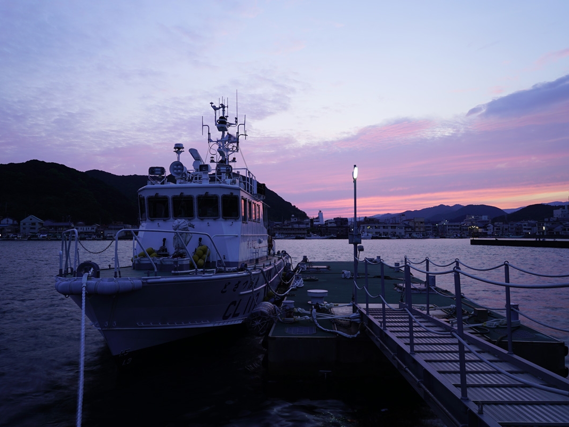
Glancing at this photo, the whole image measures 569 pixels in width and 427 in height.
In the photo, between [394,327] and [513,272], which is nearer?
[394,327]

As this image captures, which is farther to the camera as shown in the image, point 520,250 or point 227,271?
point 520,250

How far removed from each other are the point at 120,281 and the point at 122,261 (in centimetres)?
4124

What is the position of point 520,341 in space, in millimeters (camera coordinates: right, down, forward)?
(4801, 2608, 7793)

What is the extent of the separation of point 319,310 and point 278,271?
7179mm

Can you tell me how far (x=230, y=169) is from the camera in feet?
43.4

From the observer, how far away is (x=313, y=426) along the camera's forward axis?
22.6ft

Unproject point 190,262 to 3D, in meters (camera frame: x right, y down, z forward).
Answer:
(-2.47, 1.28, 9.69)

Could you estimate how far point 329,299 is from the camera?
13.2 meters

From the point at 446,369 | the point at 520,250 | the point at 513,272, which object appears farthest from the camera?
the point at 520,250

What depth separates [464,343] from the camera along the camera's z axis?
411 centimetres

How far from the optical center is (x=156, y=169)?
1220cm

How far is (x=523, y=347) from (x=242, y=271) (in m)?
6.46

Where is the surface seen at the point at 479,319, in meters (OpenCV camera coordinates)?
(4.78, 2.61, 9.34)

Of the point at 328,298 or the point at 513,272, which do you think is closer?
the point at 328,298

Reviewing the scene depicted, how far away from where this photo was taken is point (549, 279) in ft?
105

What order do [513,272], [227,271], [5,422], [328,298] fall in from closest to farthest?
[5,422] → [227,271] → [328,298] → [513,272]

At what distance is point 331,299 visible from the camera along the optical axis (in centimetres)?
1315

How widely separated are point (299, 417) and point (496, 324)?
5072 mm

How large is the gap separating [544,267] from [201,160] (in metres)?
40.2

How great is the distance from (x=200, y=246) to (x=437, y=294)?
9.65 meters

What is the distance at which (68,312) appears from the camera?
17140 millimetres

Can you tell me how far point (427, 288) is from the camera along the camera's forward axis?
8.21 meters
